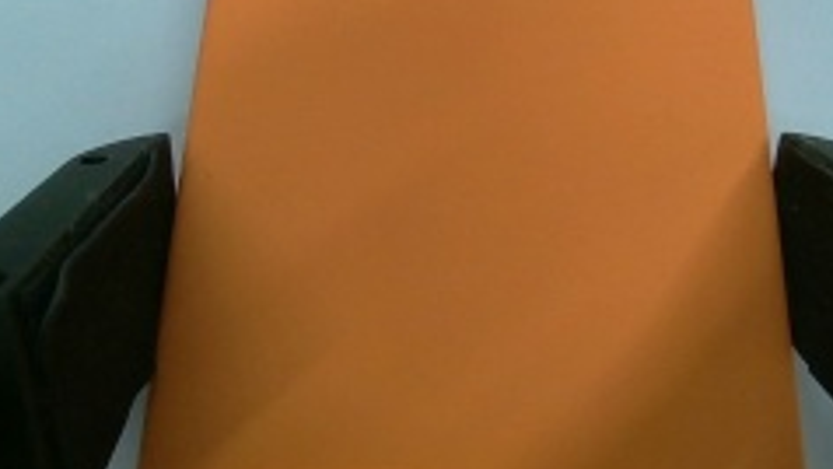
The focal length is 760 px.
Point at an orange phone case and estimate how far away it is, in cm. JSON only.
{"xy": [470, 397], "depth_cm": 8.0}
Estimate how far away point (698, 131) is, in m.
0.091
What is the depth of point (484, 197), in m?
0.088
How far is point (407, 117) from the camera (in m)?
0.091
